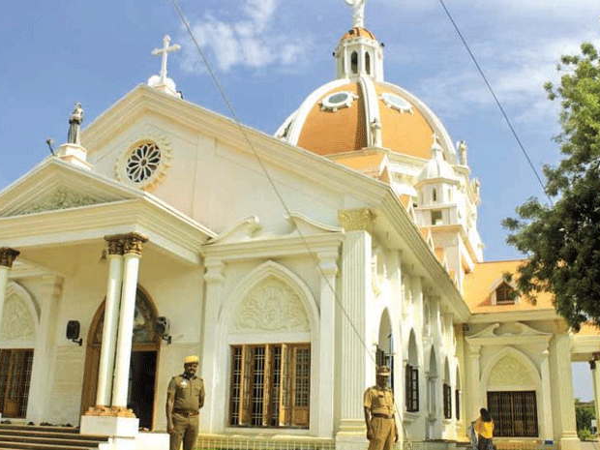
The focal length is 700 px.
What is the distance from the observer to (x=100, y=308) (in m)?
17.9

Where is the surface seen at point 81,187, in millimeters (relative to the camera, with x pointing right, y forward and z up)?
(-4964, 15694, 859)

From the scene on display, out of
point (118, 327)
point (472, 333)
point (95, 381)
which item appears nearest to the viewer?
point (118, 327)

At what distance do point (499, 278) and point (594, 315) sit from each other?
14.3 meters

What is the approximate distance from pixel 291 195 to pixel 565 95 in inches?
276

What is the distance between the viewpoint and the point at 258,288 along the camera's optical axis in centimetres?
1654

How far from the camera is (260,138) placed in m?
17.3

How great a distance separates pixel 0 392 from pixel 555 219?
49.3 feet

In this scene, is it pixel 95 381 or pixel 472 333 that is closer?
pixel 95 381

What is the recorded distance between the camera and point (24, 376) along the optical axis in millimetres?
18523

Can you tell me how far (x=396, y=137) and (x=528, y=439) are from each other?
1623cm

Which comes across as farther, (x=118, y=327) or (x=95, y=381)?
(x=95, y=381)

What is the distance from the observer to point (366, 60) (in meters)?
47.3

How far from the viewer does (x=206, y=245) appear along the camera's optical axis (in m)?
16.9

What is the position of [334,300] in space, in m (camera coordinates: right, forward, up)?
(0.76, 15.48, -1.68)

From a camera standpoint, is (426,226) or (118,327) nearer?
(118,327)

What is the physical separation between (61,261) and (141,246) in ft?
13.1

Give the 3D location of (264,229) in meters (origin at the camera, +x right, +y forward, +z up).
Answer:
(-0.86, 16.86, -0.12)

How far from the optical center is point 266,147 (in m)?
17.2

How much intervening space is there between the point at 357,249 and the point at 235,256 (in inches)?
120

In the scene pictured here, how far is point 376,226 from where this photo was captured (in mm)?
16736

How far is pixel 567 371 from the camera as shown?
26.4 metres

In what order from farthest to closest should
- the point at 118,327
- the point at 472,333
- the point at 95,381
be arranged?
the point at 472,333 > the point at 95,381 > the point at 118,327
